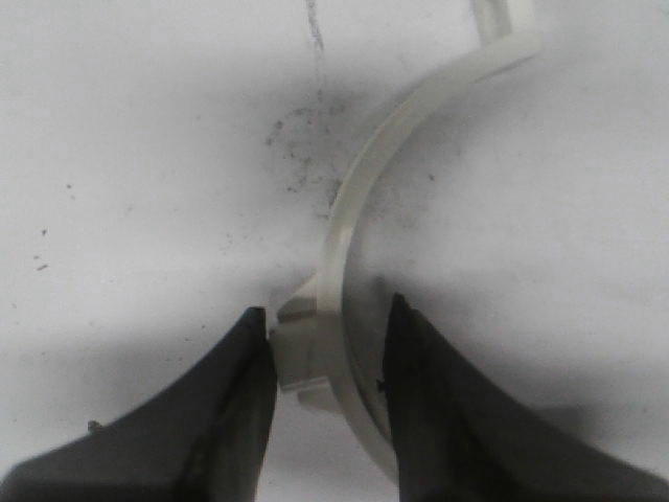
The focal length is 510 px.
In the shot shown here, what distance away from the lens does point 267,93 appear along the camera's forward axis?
129 millimetres

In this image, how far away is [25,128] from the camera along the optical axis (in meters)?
0.13

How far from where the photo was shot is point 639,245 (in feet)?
0.44

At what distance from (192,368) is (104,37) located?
0.283 ft

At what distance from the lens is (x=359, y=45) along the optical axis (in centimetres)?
12.7

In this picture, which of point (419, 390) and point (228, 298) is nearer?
point (419, 390)

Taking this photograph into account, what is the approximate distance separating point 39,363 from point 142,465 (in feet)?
0.30

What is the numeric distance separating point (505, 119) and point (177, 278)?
93 mm

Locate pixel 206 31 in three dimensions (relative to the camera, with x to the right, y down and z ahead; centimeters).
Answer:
(-3.2, -4.8, 12.7)

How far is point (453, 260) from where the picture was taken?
0.13 m

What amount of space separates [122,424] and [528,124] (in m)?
0.11

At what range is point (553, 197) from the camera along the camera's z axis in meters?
0.13

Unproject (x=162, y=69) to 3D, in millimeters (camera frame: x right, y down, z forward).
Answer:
(-43, -39, 128)

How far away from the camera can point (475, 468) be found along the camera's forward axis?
7.1 centimetres

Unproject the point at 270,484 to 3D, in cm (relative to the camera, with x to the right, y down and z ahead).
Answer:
(-1.8, 6.9, 14.0)

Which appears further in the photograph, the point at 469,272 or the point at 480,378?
the point at 469,272

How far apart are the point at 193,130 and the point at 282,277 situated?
44 millimetres

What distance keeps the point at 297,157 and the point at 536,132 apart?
0.199 ft

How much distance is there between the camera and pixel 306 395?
0.14m

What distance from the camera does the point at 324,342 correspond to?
5.05 inches

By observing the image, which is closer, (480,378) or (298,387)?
(480,378)
